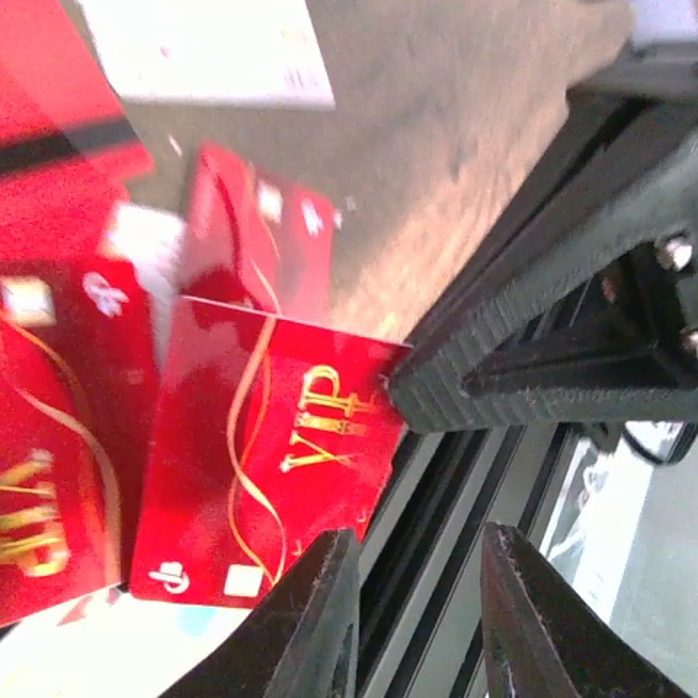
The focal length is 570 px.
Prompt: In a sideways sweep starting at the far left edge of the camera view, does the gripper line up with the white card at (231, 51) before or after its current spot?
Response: before

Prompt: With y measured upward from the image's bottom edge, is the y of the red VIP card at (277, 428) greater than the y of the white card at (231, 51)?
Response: no

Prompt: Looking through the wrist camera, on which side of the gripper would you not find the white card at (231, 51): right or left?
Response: right

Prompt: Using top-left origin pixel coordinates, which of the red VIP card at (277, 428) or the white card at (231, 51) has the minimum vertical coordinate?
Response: the white card

